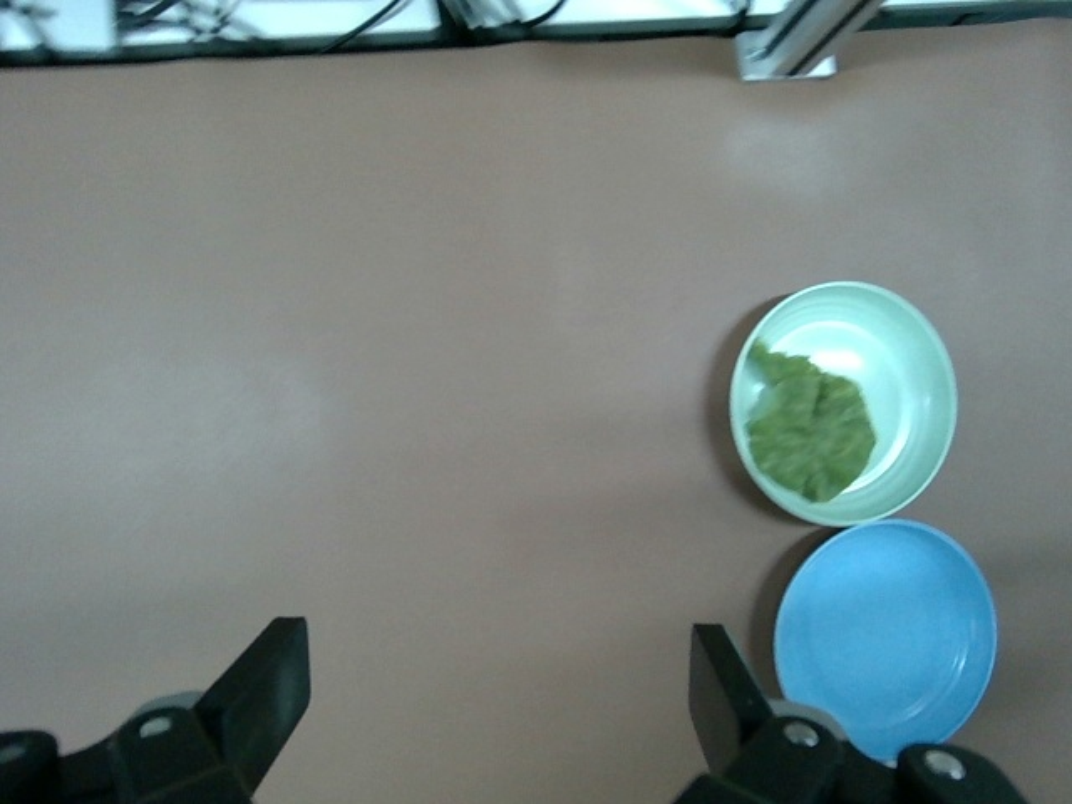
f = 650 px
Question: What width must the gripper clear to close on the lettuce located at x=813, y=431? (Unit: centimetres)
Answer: 10.8

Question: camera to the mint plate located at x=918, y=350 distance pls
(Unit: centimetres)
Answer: 54.4

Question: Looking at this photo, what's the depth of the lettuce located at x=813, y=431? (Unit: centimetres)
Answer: 53.3

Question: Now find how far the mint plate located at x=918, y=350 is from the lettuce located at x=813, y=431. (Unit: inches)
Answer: 4.6

